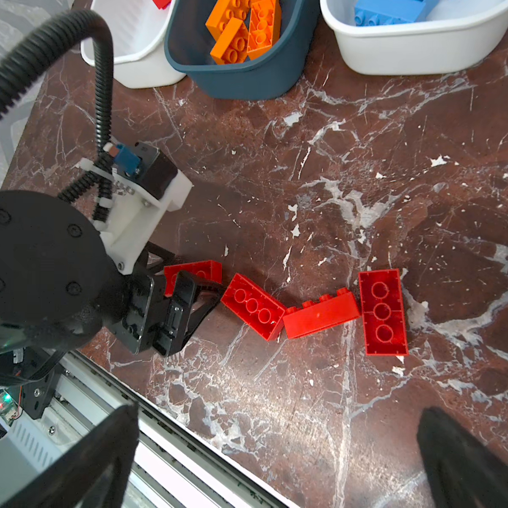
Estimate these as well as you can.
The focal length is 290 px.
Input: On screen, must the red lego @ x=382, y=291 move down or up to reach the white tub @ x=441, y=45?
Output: up
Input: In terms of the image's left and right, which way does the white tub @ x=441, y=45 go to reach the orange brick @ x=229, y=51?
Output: left
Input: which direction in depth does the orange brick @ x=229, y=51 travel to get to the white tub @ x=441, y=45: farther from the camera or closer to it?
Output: closer
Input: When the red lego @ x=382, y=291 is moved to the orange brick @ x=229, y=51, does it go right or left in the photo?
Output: left
